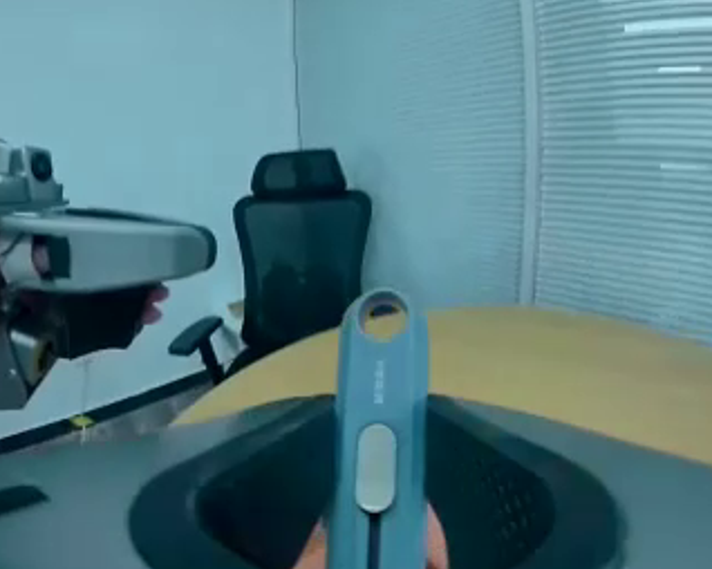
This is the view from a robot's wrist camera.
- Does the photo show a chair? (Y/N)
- Y
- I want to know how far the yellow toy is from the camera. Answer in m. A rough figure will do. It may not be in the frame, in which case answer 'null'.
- null
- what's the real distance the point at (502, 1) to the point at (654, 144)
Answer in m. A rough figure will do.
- 0.5 metres
